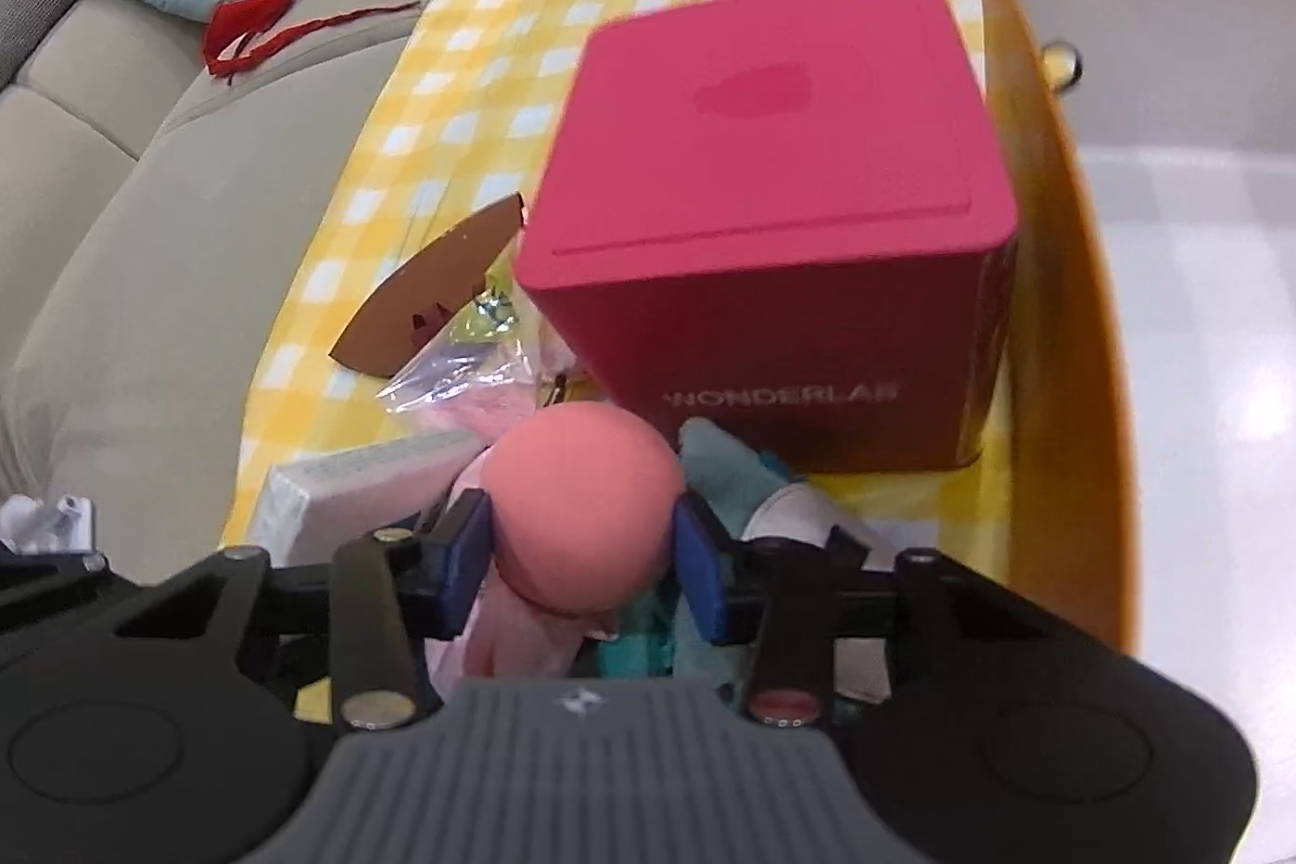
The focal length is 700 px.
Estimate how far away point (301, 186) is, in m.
0.511
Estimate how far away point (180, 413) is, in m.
0.418
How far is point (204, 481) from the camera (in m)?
0.376
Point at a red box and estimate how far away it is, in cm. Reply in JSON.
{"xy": [772, 228], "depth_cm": 13.9}
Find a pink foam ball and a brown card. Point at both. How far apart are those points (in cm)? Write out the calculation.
Pink foam ball: at (582, 483), depth ~ 14.6 cm
Brown card: at (401, 316), depth ~ 34.3 cm
Difference across the image ~ 10.1 cm
Depth difference = 34.3 - 14.6 = 19.7 cm
Total distance = sqrt(difference across the image**2 + depth difference**2) = sqrt(10.1**2 + 19.7**2) = 22.1 cm
